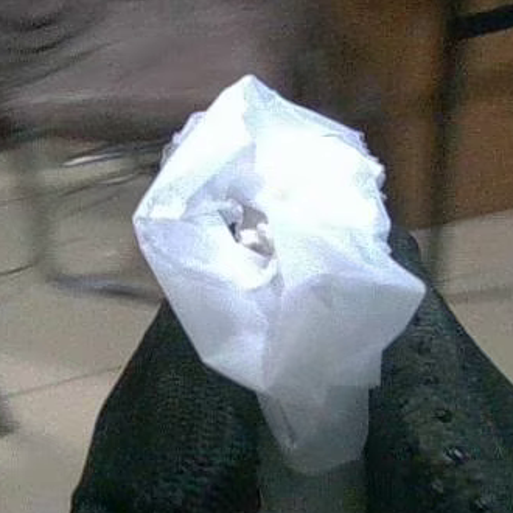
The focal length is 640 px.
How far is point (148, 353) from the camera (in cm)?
6.9
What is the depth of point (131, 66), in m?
0.90
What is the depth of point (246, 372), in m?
0.06
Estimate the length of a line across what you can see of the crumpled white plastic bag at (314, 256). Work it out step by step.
Physical size ≈ 2.8 cm
Edges: (196, 349), (385, 201)
Size in pixels = √((385 − 196)² + (349 − 201)²) = 240 px
